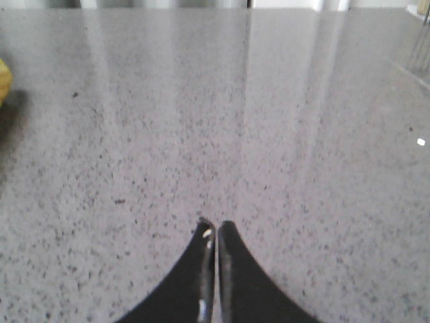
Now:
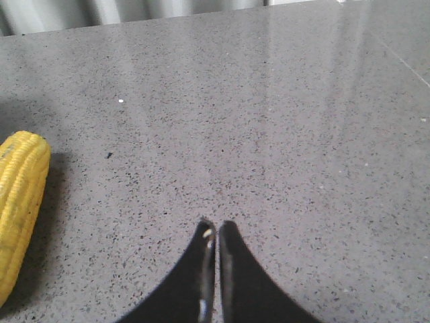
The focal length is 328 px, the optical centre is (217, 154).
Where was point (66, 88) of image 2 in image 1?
[38, 47]
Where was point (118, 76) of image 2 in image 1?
[95, 42]
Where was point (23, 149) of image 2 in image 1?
out of view
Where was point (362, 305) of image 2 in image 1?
[331, 216]
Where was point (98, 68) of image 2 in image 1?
[75, 36]
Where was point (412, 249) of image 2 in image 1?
[383, 177]
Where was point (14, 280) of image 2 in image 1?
out of view
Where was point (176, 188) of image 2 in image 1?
[143, 122]
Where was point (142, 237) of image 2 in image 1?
[100, 156]
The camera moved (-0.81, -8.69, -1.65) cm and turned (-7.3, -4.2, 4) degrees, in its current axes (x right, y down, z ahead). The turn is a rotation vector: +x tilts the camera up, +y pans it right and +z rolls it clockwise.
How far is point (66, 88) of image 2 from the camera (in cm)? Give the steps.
In image 1: (38, 47)
Lens distortion: small
With the camera's turn undone = (38, 47) rotated by (7.3, 4.2, -4) degrees = (52, 16)
Disparity in y = 16 - 88 = -72 px
Pixels from centre = 16 - 154 = -138 px
Depth = (focal length * move down - pixels from centre * move ahead) / disparity = (328 * (-8.69) - (-138) * (-1.65)) / (-72) = (-2850.32 - 227.7) / (-72) = -3078.02 / (-72) = 42.8 cm
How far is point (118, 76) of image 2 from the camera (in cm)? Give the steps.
In image 1: (95, 42)
Lens distortion: small
With the camera's turn undone = (95, 42) rotated by (7.3, 4.2, -4) degrees = (107, 5)
Disparity in y = 5 - 76 = -71 px
Pixels from centre = 5 - 154 = -149 px
Depth = (focal length * move down - pixels from centre * move ahead) / disparity = (328 * (-8.69) - (-149) * (-1.65)) / (-71) = (-2850.32 - 245.85) / (-71) = -3096.17 / (-71) = 43.6 cm
